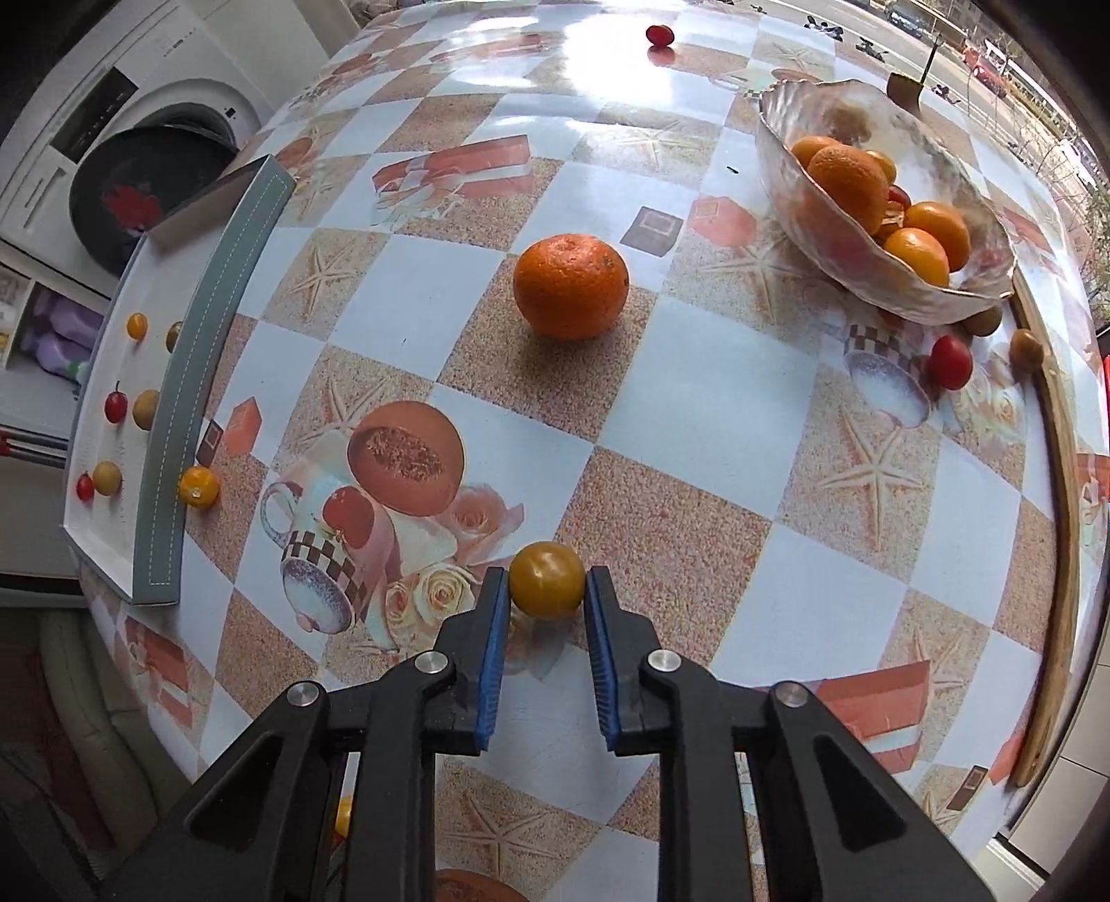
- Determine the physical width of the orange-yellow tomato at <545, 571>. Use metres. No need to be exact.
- It measures about 0.02 metres.
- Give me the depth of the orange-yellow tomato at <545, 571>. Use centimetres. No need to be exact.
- I'd estimate 11 centimetres.
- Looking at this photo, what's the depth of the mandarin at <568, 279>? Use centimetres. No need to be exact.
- It's about 12 centimetres away.
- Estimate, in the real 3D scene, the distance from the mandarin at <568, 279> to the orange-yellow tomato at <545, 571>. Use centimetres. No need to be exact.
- I'd say 9 centimetres.
